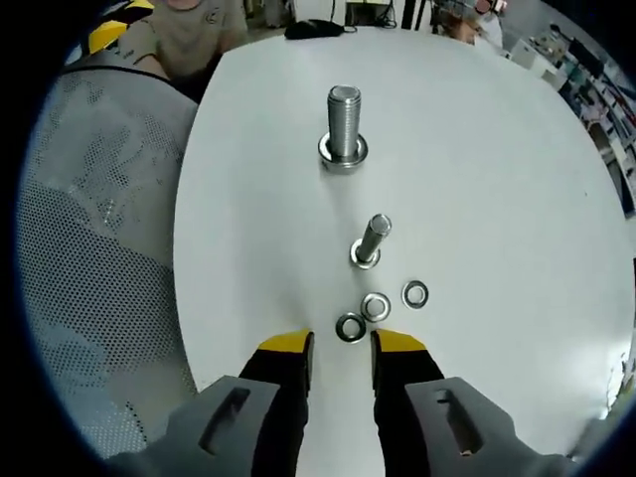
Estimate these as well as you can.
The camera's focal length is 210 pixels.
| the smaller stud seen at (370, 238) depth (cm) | 9 |
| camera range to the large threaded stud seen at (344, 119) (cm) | 11 |
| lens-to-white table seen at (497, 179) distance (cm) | 16 |
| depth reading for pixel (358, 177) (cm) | 16 |
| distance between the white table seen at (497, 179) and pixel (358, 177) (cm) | 15 |
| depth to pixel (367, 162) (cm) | 16 |
